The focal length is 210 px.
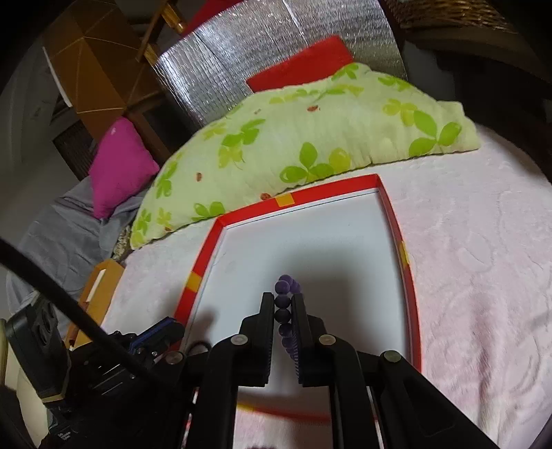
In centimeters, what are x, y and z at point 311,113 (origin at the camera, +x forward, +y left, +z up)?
(29.4, -5.1, 21.0)

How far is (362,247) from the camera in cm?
22.0

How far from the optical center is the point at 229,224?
361 millimetres

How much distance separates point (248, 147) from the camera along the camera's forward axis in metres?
0.35

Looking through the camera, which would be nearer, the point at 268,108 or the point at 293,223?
the point at 293,223

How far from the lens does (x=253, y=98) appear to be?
0.48 m

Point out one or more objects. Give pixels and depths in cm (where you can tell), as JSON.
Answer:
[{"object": "white floor", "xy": [368, 276], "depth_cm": 19.6}, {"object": "purple bead bracelet", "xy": [284, 300]}]

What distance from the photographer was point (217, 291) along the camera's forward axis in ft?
0.91

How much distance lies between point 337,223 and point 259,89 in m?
0.74

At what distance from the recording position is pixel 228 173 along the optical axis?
1.216ft

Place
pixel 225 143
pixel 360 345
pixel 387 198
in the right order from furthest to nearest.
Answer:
pixel 225 143
pixel 387 198
pixel 360 345

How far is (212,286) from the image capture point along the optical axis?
0.939 ft

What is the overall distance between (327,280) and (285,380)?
10.9 cm

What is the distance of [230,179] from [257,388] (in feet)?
1.10

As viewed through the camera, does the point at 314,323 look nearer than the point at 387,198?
Yes

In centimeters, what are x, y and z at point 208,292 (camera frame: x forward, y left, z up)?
(28.3, 10.0, -6.9)

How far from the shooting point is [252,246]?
0.988 ft

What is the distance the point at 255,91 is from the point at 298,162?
0.63 metres
